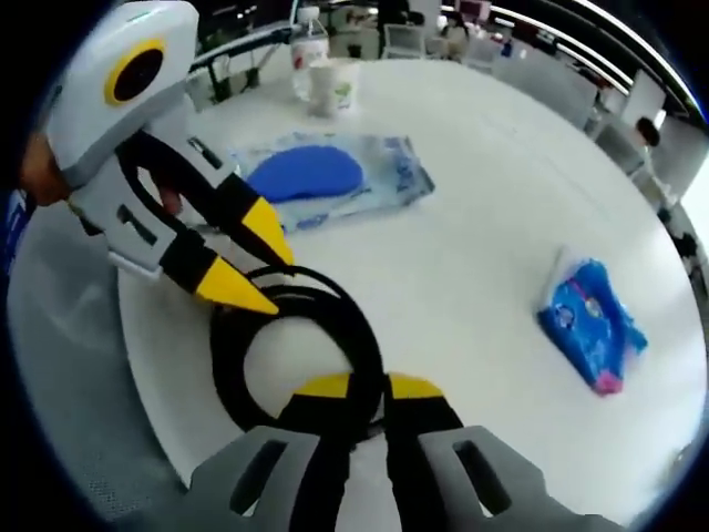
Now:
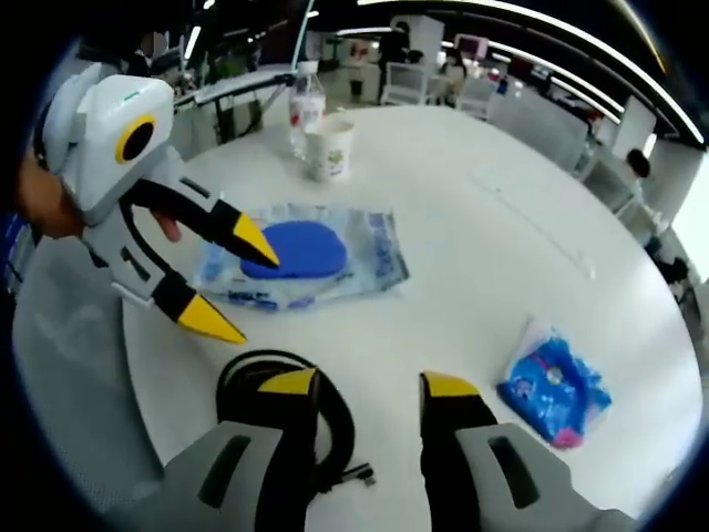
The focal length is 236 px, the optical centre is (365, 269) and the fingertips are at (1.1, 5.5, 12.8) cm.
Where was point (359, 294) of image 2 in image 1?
[378, 209]
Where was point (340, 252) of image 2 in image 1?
[355, 170]
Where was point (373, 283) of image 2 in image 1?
[394, 197]
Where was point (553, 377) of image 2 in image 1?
[592, 309]
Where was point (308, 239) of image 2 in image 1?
[319, 161]
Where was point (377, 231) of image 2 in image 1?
[393, 151]
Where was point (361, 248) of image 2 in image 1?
[378, 167]
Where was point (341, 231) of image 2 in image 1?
[355, 152]
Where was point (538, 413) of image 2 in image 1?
[581, 349]
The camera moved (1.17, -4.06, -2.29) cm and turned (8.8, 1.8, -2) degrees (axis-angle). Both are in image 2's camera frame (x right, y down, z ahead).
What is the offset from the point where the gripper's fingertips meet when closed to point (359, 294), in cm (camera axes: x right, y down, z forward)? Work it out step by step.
Match in image 1: (378, 209)
Lens distortion: small
Corrected for the turn = (378, 209) rotated by (-8.8, -1.8, 2) degrees = (372, 247)
Disparity in y = 247 - 294 = -47 px
Pixels from centre = 247 - 269 = -22 px
Depth = (focal length * move down - pixels from centre * move ahead) / disparity = (236 * (-4.06) - (-22) * (-2.29)) / (-47) = (-958.16 - 50.38) / (-47) = -1008.54 / (-47) = 21.5 cm
Right of the camera = (x - centre x) * depth / focal length = (359 - 365) * 21.5 / 236 = -0.5 cm
Down from the camera = (y - centre y) * depth / focal length = (294 - 269) * 21.5 / 236 = 2.3 cm
From the fingertips = (right, down, depth) - fingertips = (-0.5, 2.3, 21.5) - (1.1, 5.5, 12.8) = (-1.6, -3.2, 8.7) cm
If I closed now, would that point be between the fingertips? no
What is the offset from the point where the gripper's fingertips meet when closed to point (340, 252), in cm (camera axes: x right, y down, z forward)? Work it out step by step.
Match in image 1: (355, 170)
Lens distortion: too large to triangulate
Depth by eye ~ 22.9 cm
Right of the camera = (x - centre x) * depth / focal length = (340 - 365) * 22.9 / 236 = -2.4 cm
Down from the camera = (y - centre y) * depth / focal length = (252 - 269) * 22.9 / 236 = -1.6 cm
From the fingertips = (right, down, depth) - fingertips = (-2.4, -1.6, 22.9) - (1.1, 5.5, 12.8) = (-3.5, -7.1, 10.1) cm
If I closed now, would that point be between the fingertips? no
